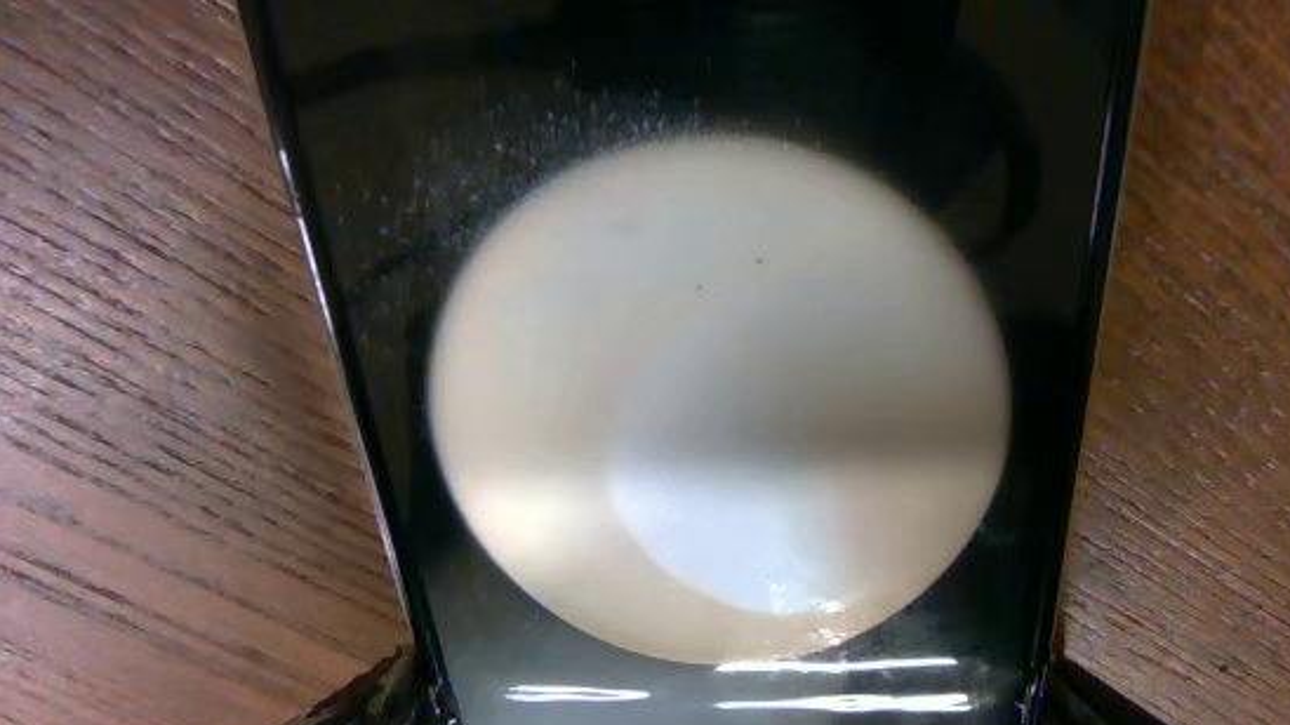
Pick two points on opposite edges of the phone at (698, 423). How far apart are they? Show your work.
Actual span ≈ 7.7 cm
Endpoints: (356, 423), (1081, 423)
Span in the image = 1081 − 356 = 725 px
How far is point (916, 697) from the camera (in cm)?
9.3
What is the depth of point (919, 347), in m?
0.075
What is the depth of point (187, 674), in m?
0.098
